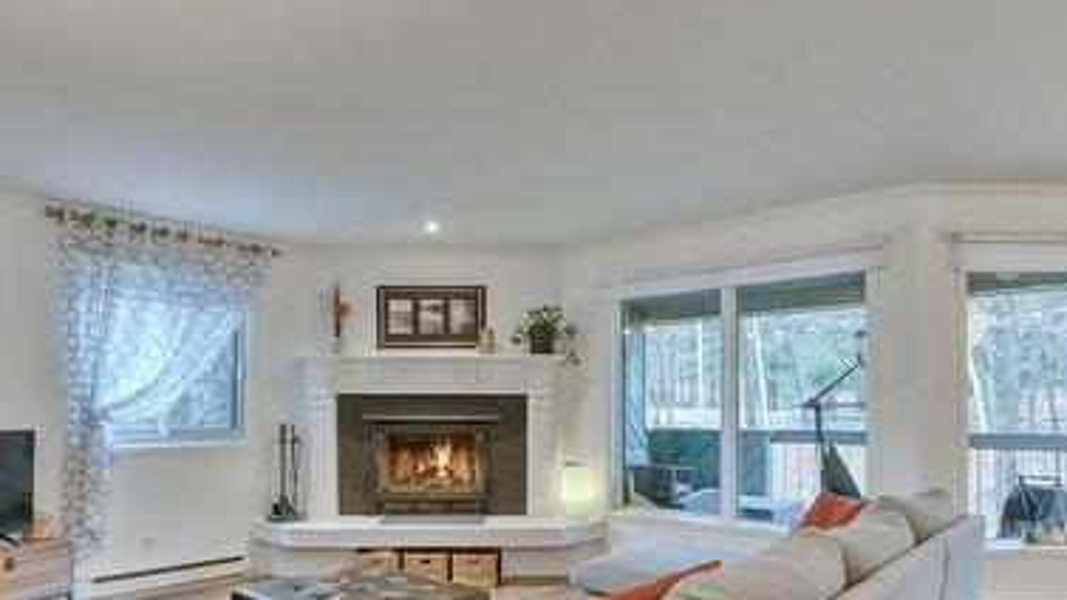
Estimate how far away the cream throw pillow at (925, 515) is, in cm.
281.2
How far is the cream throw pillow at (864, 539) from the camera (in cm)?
232.8
